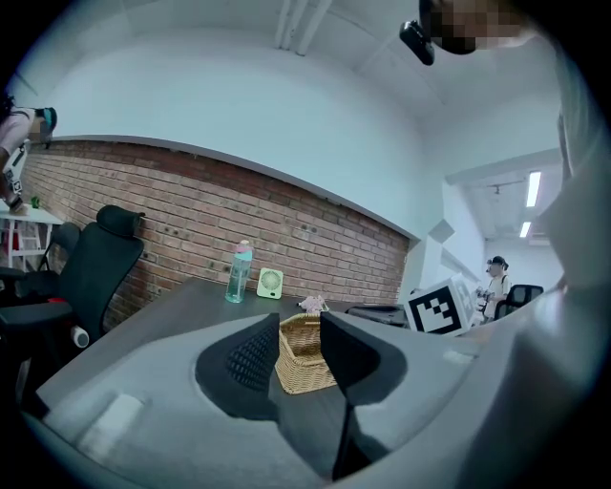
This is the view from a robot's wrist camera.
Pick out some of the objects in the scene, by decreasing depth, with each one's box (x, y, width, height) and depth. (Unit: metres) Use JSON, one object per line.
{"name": "light green fan", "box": [257, 268, 27, 31], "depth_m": 0.789}
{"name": "pink plush toy", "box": [299, 295, 29, 18], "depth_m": 0.646}
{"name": "clear water bottle", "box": [225, 241, 28, 62], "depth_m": 0.587}
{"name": "wicker basket", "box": [275, 314, 61, 80], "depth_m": 0.217}

